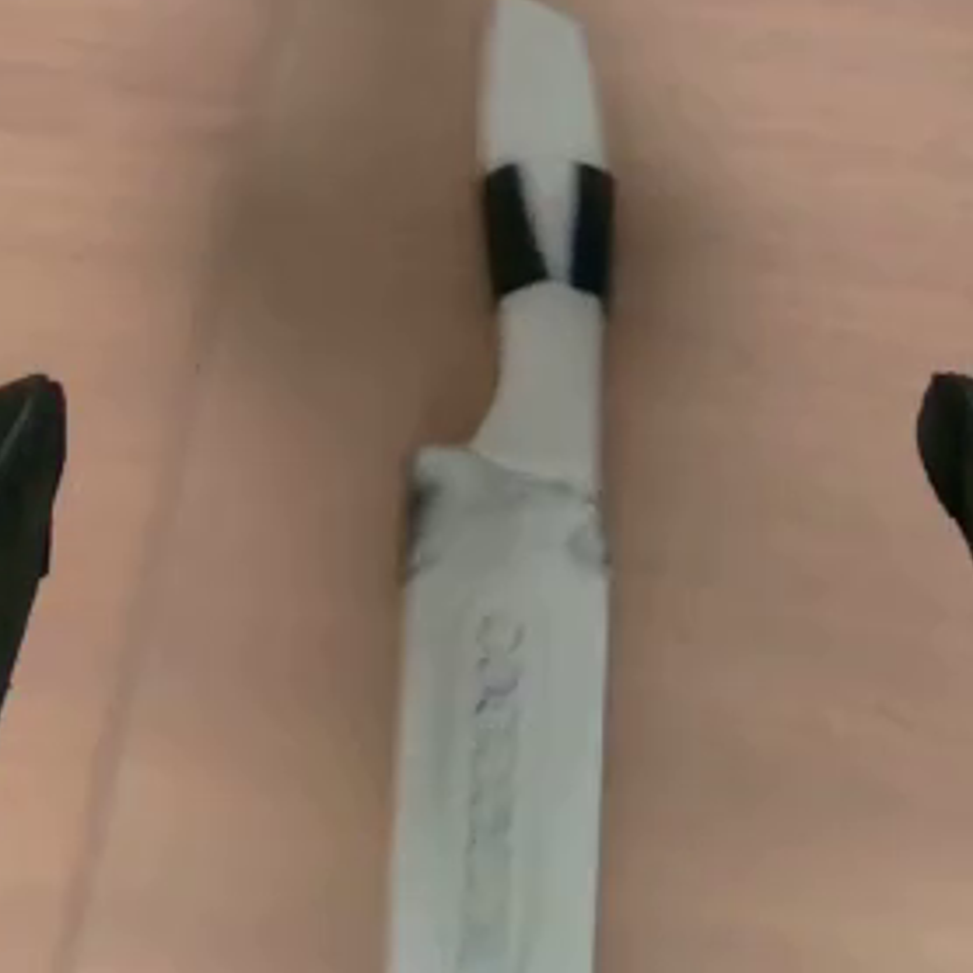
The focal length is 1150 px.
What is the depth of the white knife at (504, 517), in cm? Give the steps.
Actual size ≈ 4.0 cm
Opposite edges: (413, 514), (598, 521)
Size in the image = sqrt((598 - 413)^2 + (521 - 514)^2) = 185 px
Distance from the camera = focal length * actual size / size in the image = 1150 * 4.0 / 185 = 24.9 cm
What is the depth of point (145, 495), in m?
0.259
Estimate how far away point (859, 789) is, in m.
0.234
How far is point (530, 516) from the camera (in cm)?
24.8
